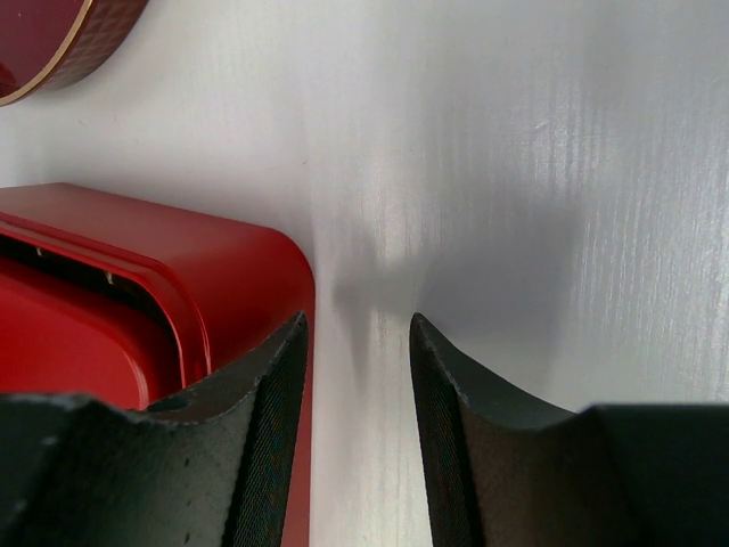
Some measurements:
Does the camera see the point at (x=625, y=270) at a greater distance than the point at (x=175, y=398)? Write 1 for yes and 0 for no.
1
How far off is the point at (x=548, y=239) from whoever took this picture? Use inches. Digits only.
4.9
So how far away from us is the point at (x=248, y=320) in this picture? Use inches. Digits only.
5.5
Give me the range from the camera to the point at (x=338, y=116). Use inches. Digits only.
5.7
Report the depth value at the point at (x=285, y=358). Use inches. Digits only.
4.3
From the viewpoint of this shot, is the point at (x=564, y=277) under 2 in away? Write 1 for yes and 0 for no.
0
